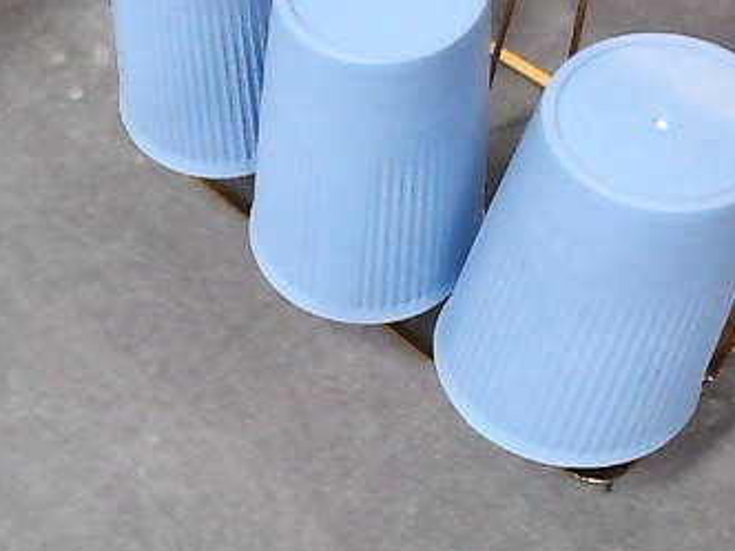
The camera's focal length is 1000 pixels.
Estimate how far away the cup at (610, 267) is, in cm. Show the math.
Real size ≈ 12.0 cm
Edges: (524, 457), (712, 44)
Size in the image = √((712 - 524)² + (457 - 44)²) = 454 px
Depth = focal length × real size / size in the image = 1000 × 12.0 / 454 = 26.4 cm
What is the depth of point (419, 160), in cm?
27.3
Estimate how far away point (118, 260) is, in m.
0.415
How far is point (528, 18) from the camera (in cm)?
43.4
